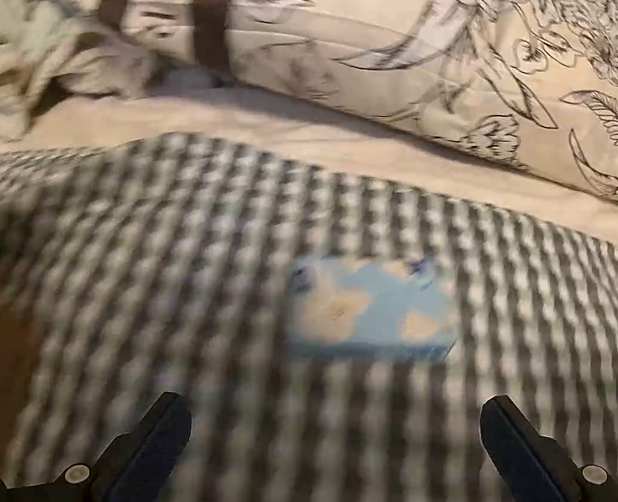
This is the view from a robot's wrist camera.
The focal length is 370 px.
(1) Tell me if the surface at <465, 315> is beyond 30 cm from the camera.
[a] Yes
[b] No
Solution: [b]
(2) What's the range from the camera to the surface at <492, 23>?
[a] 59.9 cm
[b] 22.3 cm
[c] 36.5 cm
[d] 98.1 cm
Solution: [b]
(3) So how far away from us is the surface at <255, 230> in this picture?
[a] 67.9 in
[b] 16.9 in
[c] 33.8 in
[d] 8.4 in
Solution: [d]
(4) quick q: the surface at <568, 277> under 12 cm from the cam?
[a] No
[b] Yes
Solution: [a]
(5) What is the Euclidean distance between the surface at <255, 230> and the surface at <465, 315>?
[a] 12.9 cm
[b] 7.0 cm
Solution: [a]
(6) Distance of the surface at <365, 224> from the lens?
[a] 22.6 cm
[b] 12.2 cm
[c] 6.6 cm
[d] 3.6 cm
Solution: [a]
